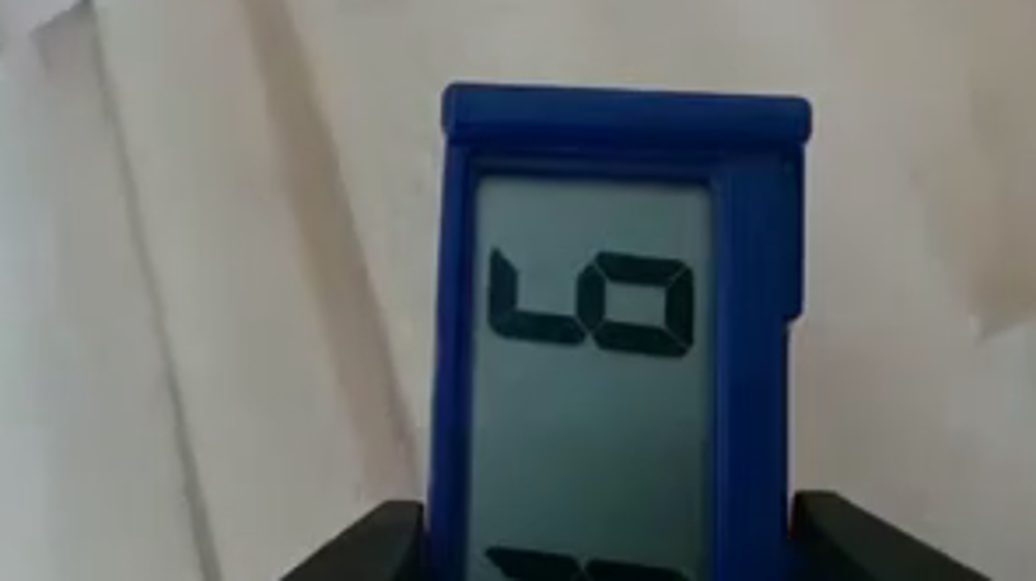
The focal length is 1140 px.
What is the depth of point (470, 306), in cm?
10.0
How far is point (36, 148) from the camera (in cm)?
23.8
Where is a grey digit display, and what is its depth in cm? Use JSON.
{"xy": [624, 365], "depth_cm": 9.9}
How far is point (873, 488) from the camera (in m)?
0.159
